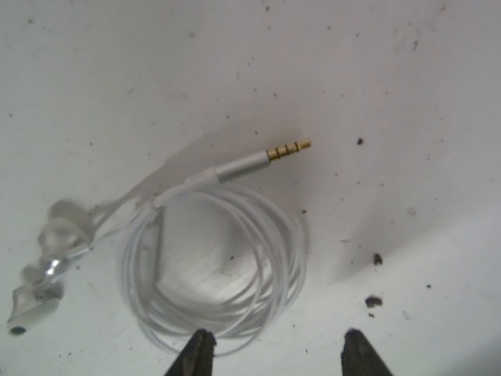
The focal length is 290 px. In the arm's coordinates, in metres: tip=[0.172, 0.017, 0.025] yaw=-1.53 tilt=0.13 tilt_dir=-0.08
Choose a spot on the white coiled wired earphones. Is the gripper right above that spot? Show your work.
White coiled wired earphones: at (214, 262)
Where the gripper would land: (274, 297)
Gap right in the image ≈ -0.022 m
Gap up in the image ≈ 0.015 m
Image right, in the arm's axes = (cos(yaw), sin(yaw)) = (cos(-1.53), sin(-1.53)) = (0.041, -0.999)
Image up, in the arm's axes = (-sin(yaw), cos(yaw)) = (0.999, 0.041)
Move = gap right × image right + gap up × image up = -0.022 × (0.041, -0.999) + 0.015 × (0.999, 0.041) = (0.014, 0.023) m
New position = tip + move = (0.172, 0.017) + (0.014, 0.023) = (0.186, 0.040) m
Length of the move = √(0.014² + 0.023²) = 0.027 m
Lined up (within 0.02 m)? 0.027 ≥ 0.02, so no
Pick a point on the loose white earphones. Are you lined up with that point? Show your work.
Loose white earphones: at (149, 245)
Where the gripper would land: (274, 297)
Gap right in the image ≈ -0.046 m
Gap up in the image ≈ 0.022 m
Image right, in the arm's axes = (cos(yaw), sin(yaw)) = (cos(-1.53), sin(-1.53)) = (0.041, -0.999)
Image up, in the arm's axes = (-sin(yaw), cos(yaw)) = (0.999, 0.041)
Move = gap right × image right + gap up × image up = -0.046 × (0.041, -0.999) + 0.022 × (0.999, 0.041) = (0.020, 0.047) m
New position = tip + move = (0.172, 0.017) + (0.020, 0.047) = (0.192, 0.064) m
Length of the move = √(0.020² + 0.047²) = 0.051 m
Lined up (within 0.02 m)? 0.051 ≥ 0.02, so no
